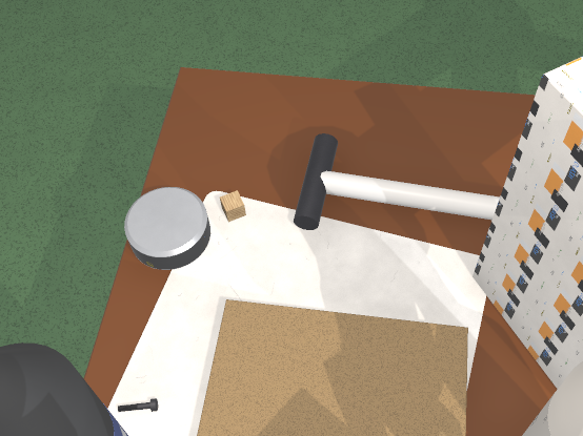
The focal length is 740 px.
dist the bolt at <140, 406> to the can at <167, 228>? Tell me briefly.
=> Roughly 17.6 centimetres.
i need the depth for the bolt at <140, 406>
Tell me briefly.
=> Close to 67.4 centimetres.
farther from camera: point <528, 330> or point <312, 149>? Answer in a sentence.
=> Point <312, 149> is farther.
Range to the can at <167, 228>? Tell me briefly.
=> Around 74.4 centimetres.
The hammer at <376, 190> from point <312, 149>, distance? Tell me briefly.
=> Looks like 9.0 centimetres.
